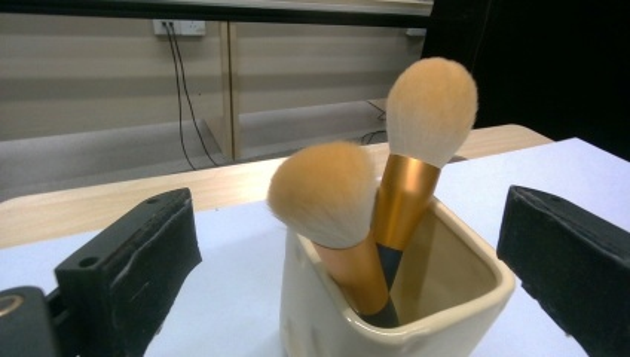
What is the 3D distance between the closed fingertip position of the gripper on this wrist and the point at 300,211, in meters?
0.031

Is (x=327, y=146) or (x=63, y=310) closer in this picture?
(x=63, y=310)

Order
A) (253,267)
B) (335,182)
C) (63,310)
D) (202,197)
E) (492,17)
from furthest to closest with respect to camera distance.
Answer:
(492,17) → (202,197) → (253,267) → (335,182) → (63,310)

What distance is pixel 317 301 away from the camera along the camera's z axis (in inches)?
5.08

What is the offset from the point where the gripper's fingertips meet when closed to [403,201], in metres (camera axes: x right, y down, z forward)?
(0.034, 0.004, 0.045)

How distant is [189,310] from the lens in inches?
8.69

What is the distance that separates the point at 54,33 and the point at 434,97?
1267 millimetres

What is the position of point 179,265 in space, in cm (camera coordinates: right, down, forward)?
(-3.5, 2.2, 8.1)

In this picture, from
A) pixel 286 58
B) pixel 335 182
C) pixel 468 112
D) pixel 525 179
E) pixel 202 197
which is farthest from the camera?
pixel 286 58

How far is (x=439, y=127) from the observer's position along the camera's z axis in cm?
14.8

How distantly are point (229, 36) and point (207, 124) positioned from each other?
1.298ft

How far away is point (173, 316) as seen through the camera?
0.216m

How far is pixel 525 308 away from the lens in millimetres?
252

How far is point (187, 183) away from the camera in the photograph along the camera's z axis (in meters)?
0.364

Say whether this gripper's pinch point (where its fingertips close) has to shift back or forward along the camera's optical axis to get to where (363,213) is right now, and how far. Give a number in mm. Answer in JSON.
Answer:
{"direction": "back", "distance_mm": 24}

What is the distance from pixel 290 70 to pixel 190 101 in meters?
0.460

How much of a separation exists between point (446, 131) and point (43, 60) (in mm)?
1300

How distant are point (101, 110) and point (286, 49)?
0.758 metres

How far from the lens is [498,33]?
1.202 m

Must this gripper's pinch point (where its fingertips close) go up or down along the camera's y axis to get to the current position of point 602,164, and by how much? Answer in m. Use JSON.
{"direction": "up", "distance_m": 0.029}

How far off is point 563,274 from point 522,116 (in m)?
1.339

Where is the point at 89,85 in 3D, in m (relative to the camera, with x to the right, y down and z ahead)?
(-0.775, -0.320, 1.098)

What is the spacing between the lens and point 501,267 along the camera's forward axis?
136 millimetres

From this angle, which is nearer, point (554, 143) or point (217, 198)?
point (217, 198)

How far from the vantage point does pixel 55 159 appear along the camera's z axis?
4.248 feet

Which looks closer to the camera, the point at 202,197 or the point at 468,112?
the point at 468,112

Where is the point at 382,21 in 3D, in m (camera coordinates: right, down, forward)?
(0.227, -0.532, 1.087)
